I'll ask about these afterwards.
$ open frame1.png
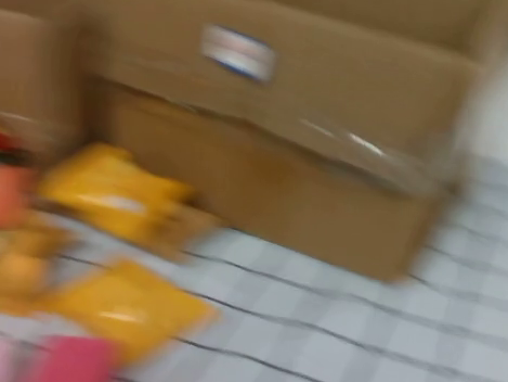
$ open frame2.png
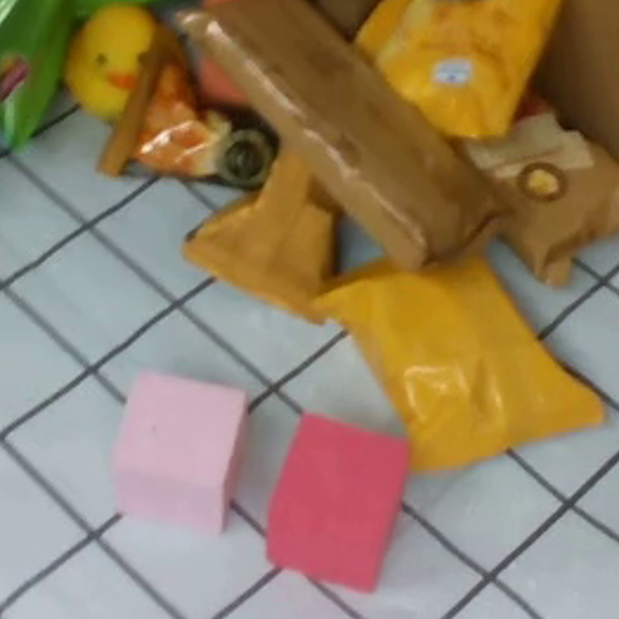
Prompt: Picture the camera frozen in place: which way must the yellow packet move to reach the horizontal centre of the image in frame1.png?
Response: right

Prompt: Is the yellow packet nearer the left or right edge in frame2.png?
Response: right

